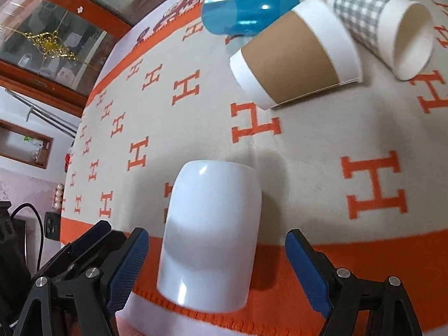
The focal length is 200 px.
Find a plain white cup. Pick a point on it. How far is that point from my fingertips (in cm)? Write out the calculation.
Where the fingertips would meet: at (217, 235), depth ≈ 12.9 cm
Plain white cup: at (211, 236), depth ≈ 10.6 cm
Forward = object depth − fingertip depth = 10.6 − 12.9 = -2.3 cm
Right of the fingertips ≈ -0.4 cm
Down from the fingertips ≈ -0.6 cm
Distance = √(forward² + right² + down²) = √((-2.3)² + (-0.4)² + (-0.6)²) = 2.4 cm
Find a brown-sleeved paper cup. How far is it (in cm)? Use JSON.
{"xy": [295, 54], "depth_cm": 10.1}
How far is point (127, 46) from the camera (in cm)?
51.7
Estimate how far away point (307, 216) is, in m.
0.130
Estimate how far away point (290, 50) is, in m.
0.101
